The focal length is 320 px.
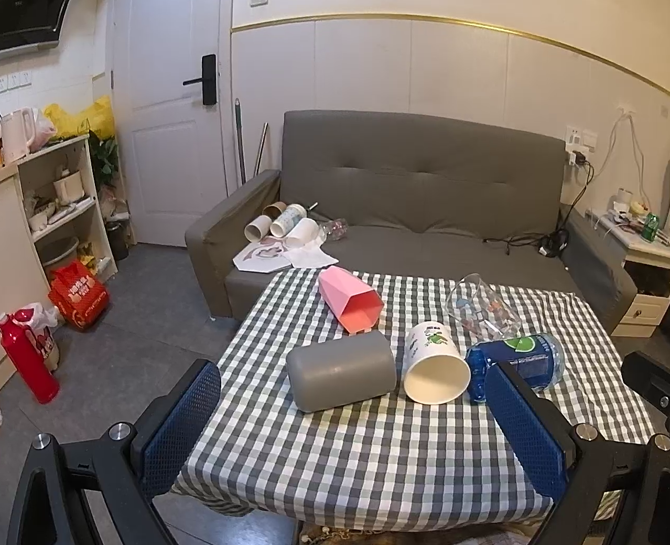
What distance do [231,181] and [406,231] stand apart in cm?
90.0

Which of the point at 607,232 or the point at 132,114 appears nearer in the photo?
the point at 607,232

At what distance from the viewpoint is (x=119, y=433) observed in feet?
0.213

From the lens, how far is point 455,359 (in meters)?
0.306

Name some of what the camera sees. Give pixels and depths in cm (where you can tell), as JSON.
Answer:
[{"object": "pink faceted cup", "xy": [349, 298], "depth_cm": 42.6}, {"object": "white paper cup", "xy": [435, 369], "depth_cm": 32.1}, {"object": "red extinguisher", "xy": [29, 359]}, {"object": "clear glass", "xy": [481, 314]}, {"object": "nightstand", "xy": [652, 280]}, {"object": "blue-labelled clear cup", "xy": [519, 364]}]

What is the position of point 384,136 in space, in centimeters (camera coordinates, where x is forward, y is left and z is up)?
(116.4, -18.8, 52.7)

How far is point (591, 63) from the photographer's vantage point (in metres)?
0.825

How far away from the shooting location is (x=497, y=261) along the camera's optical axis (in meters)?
1.020

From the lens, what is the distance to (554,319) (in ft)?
1.452

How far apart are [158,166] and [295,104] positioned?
35.21 inches

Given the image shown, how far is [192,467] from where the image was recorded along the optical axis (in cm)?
25.6

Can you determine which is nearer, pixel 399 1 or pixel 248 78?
pixel 399 1

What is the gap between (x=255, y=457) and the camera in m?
0.274

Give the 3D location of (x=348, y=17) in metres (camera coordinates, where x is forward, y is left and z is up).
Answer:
(1.022, -0.039, 1.051)

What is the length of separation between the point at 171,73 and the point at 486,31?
1.503 metres

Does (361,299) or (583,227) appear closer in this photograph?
(361,299)

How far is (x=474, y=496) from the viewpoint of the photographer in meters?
0.226

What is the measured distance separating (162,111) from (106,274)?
950 mm
